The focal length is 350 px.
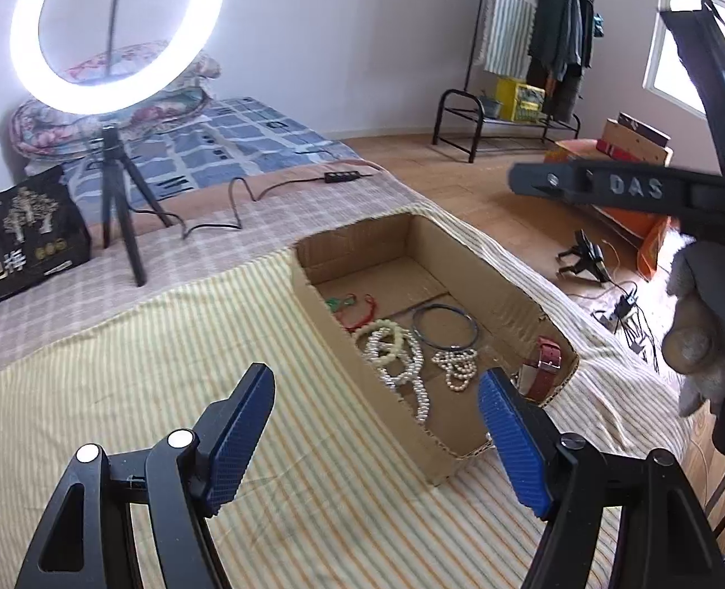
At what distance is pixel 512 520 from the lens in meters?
0.206

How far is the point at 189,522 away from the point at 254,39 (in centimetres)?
173.8

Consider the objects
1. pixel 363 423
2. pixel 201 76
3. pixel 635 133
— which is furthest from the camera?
pixel 635 133

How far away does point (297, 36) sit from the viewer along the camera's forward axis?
51.21 inches

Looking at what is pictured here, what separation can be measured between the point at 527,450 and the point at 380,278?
32.8cm

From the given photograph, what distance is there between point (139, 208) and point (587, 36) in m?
2.651

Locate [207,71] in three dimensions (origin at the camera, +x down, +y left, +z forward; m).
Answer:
(-0.704, 0.502, 0.850)

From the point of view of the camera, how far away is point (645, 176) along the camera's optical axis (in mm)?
85

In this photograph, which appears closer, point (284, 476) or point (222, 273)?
point (284, 476)

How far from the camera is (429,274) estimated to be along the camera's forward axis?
1.335 ft

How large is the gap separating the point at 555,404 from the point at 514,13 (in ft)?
7.013

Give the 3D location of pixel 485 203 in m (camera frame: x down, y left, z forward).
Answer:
(-0.385, -0.522, 1.362)

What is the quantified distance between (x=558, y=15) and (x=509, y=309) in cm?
224.9

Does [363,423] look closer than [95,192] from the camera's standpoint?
Yes

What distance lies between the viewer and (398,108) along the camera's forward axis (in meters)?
1.893

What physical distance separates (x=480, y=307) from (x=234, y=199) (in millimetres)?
418

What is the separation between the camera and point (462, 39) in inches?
68.43

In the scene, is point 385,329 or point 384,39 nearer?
point 385,329

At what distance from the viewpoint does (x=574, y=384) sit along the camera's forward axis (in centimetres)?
29.9

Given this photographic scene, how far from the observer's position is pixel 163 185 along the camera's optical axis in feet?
1.968

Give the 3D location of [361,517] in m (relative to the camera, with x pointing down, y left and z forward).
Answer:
(0.159, 0.002, 0.209)

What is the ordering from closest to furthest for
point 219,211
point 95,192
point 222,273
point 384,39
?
1. point 222,273
2. point 219,211
3. point 95,192
4. point 384,39

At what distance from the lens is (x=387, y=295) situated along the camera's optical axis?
375 millimetres
